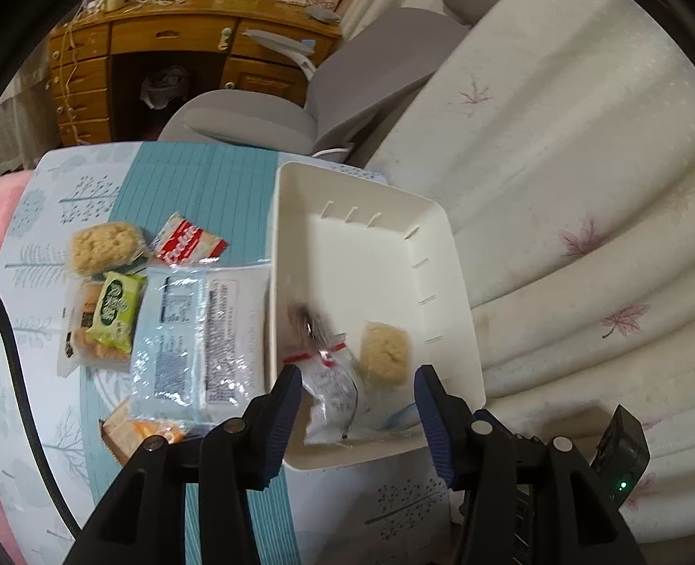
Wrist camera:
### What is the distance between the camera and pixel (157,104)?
approximately 91.3 cm

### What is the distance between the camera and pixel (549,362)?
approximately 23.2 cm

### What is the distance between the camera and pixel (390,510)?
approximately 27.0 cm

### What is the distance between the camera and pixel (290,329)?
approximately 30.0 cm

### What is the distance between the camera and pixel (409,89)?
approximately 40.7 cm

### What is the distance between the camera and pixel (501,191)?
approximately 31.4 cm

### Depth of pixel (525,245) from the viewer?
approximately 27.6 cm

